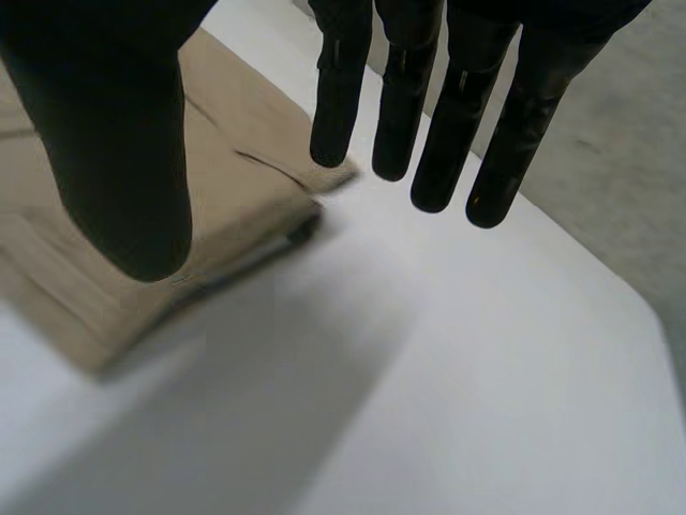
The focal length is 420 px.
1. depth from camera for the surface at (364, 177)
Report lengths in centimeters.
45.5 cm.
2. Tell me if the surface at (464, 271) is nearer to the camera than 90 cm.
Yep.
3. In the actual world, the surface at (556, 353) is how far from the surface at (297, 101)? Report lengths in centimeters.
41.0 cm.
